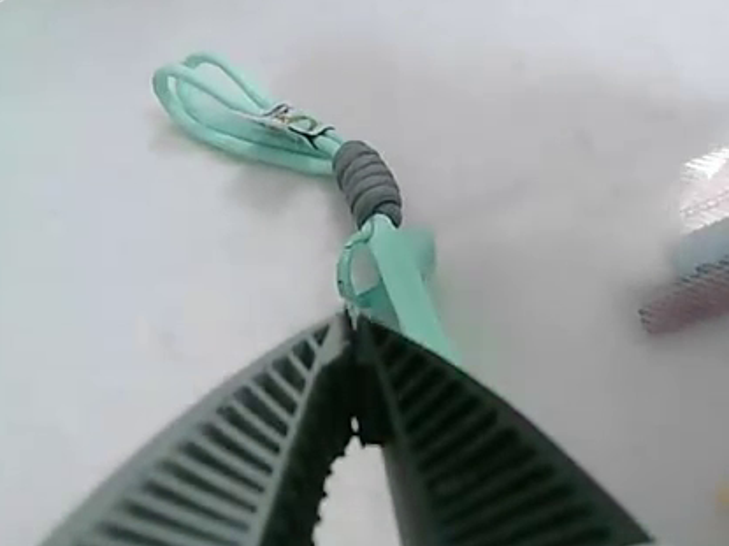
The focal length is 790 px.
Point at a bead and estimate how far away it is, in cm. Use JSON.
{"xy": [366, 178], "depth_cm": 27.0}
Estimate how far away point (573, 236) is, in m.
0.252
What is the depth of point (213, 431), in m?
0.100
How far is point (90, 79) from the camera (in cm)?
37.8
